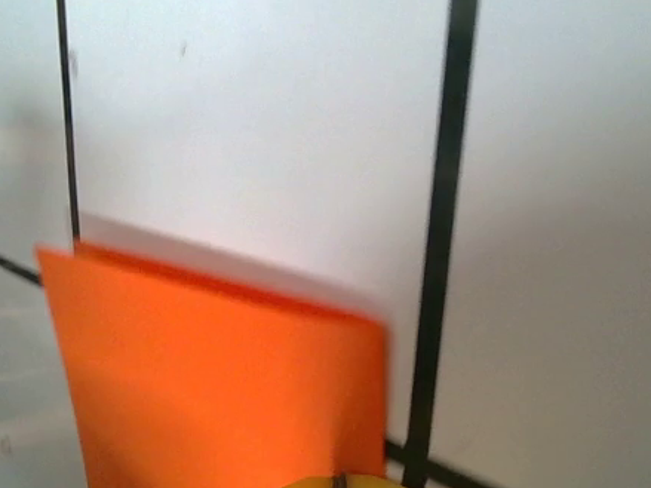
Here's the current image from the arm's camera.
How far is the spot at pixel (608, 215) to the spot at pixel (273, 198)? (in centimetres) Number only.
5.1

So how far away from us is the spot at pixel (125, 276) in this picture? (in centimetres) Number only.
12.3

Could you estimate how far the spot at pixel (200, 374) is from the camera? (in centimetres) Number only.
11.3

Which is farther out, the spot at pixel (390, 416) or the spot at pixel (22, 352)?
spot at pixel (22, 352)

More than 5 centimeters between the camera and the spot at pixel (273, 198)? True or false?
true

